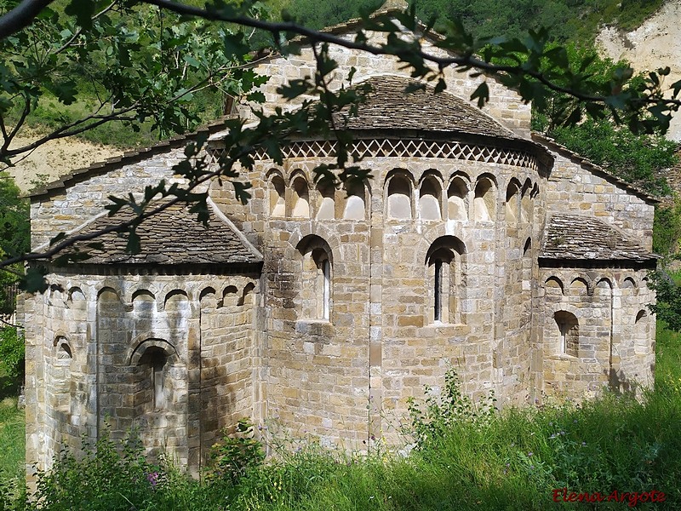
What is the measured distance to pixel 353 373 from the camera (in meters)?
8.16

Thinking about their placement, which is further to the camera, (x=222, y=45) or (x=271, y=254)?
(x=271, y=254)

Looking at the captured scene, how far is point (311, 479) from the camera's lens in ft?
19.5

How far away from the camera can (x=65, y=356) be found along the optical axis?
27.4 ft

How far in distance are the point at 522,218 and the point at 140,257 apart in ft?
21.8

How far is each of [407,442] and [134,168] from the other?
6512 mm

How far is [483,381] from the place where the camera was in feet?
28.5

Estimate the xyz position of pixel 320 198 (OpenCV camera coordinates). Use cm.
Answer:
(-33, -94, 845)

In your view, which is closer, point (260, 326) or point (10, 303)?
point (260, 326)

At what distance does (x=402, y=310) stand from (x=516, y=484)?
3574mm

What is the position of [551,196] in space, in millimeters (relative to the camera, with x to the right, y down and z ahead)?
(4627, -1299, 11328)

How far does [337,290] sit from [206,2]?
20.1 ft

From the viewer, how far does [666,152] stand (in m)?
21.0

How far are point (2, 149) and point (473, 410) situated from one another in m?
7.35

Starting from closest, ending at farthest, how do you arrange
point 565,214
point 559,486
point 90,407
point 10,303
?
point 559,486
point 90,407
point 565,214
point 10,303

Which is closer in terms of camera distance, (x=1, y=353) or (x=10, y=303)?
(x=1, y=353)

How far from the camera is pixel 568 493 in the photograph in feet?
15.3

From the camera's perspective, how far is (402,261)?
319 inches

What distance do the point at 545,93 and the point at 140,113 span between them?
3548 millimetres

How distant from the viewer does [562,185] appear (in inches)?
448

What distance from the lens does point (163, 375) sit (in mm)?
8195

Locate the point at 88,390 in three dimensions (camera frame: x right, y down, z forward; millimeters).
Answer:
(-3850, 2065, 7895)

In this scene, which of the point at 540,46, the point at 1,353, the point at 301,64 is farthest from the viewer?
the point at 1,353
